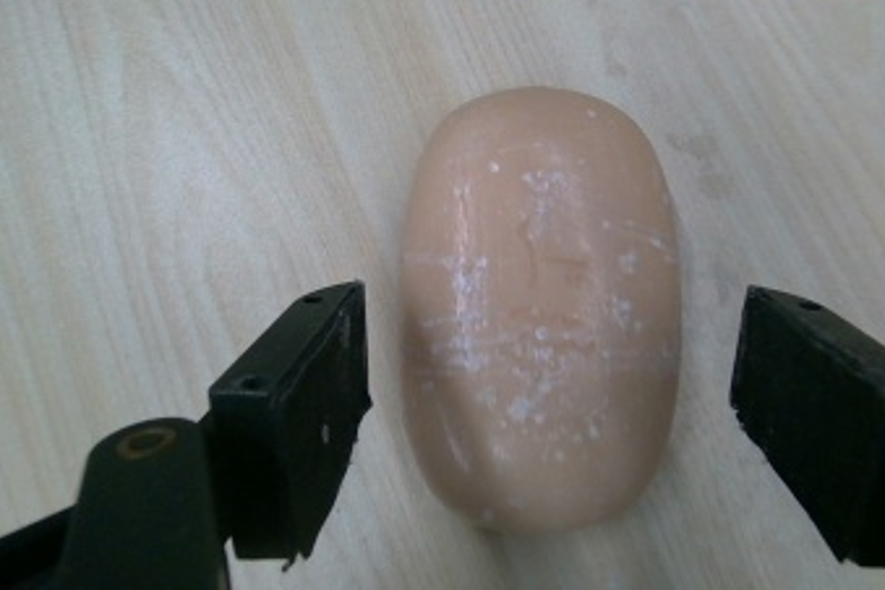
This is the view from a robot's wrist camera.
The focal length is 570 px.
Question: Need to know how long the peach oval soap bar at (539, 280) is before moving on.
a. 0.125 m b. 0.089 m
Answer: b

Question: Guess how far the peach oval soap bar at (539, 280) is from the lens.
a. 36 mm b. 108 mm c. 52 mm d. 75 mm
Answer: b

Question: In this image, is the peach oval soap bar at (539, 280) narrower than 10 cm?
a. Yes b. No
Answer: a

